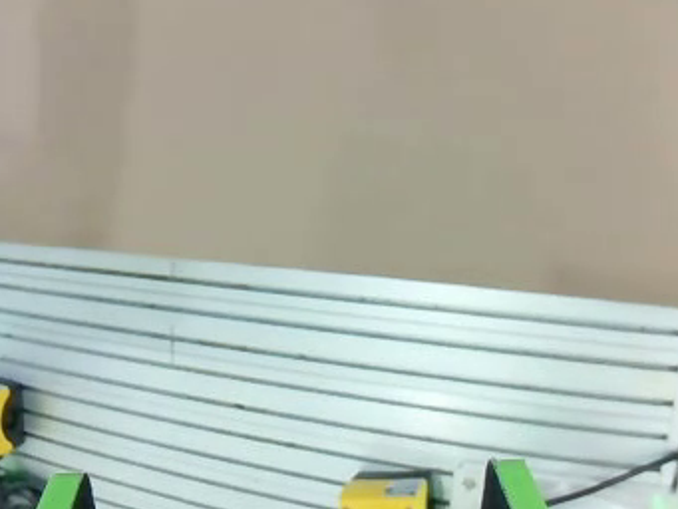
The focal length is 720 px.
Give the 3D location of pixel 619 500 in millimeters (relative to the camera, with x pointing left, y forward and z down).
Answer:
(-244, 562, 207)

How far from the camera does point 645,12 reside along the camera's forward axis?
0.40 meters

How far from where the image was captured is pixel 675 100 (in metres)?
0.40

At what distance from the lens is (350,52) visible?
45.9cm

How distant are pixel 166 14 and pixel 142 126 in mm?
85

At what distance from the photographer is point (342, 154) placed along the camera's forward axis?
0.47 m

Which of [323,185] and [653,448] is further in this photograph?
[653,448]

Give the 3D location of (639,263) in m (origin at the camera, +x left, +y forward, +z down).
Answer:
(-0.186, 0.420, 0.005)

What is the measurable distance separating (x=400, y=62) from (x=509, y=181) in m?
0.10

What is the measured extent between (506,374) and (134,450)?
409mm

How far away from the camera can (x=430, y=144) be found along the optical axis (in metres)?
0.45

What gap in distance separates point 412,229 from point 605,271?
126 mm

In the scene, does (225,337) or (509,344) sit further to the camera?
(225,337)

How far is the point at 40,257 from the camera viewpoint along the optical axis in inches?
29.38

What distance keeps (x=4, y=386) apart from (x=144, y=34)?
0.48 metres

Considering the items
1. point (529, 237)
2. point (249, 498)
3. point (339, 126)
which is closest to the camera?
point (529, 237)

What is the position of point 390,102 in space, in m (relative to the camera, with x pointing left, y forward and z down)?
(-0.034, 0.455, -0.098)

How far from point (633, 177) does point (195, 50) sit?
308 millimetres

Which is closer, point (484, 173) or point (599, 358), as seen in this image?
point (484, 173)

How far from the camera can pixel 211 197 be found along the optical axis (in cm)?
50.6

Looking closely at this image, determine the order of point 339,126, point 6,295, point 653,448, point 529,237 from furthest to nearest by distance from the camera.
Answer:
1. point 6,295
2. point 653,448
3. point 339,126
4. point 529,237

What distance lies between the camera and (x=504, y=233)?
444 mm

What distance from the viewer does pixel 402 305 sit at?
2.020ft
